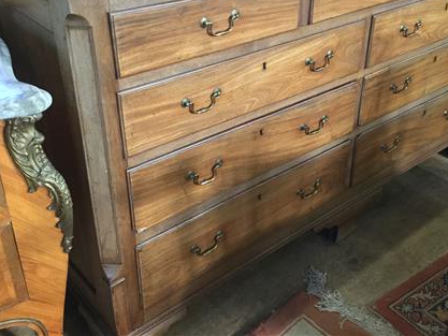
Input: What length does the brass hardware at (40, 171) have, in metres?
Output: around 0.273m
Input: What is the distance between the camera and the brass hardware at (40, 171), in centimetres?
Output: around 155.2cm
